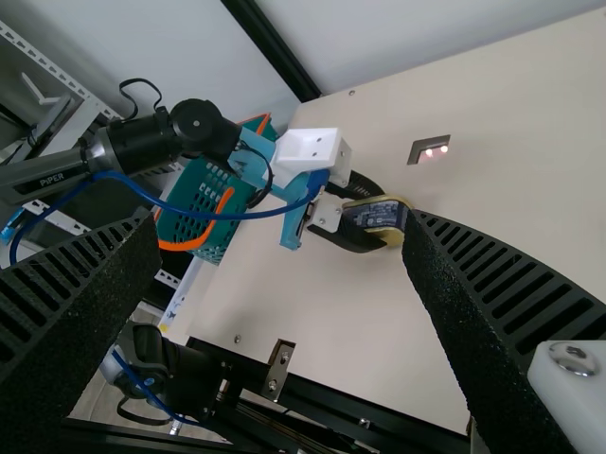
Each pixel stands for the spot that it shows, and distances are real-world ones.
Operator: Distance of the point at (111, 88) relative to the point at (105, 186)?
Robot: Somewhere around 35.0 cm.
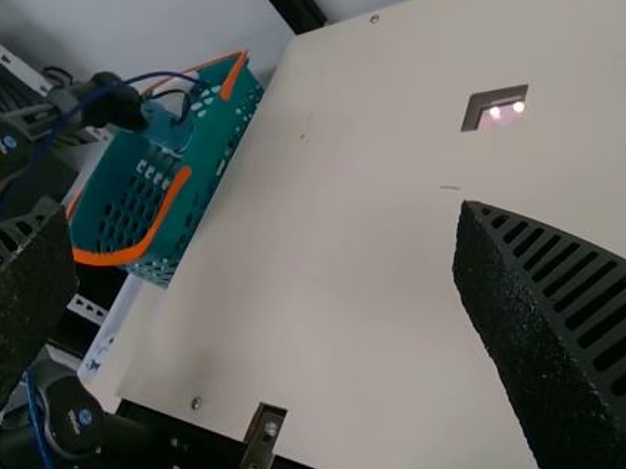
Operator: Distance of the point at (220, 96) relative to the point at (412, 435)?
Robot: Somewhere around 56.7 cm.
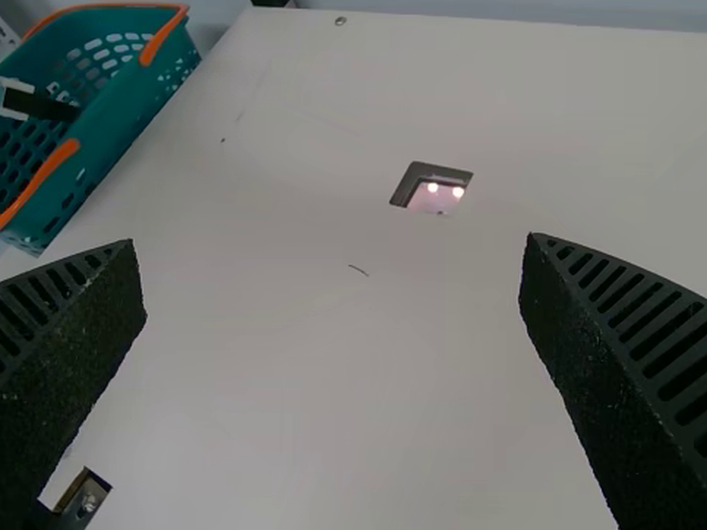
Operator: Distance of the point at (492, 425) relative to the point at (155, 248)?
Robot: Somewhere around 38.0 cm.
